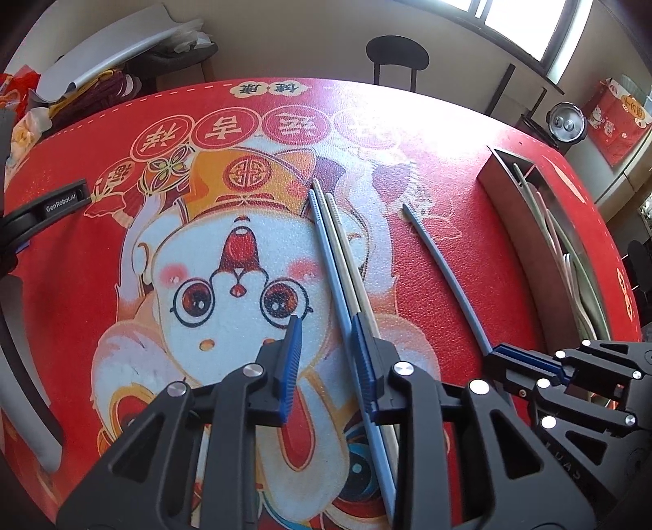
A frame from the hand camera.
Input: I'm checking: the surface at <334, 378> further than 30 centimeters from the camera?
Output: no
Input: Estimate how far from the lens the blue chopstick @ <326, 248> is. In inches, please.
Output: Its depth is about 6.2 inches.
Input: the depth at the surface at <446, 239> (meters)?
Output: Somewhere near 0.178 meters.
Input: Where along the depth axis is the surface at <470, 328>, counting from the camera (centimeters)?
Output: It's about 14.6 centimeters away.
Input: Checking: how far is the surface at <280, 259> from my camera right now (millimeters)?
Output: 152 millimeters.
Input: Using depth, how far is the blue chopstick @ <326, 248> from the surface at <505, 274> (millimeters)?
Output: About 154 millimeters.
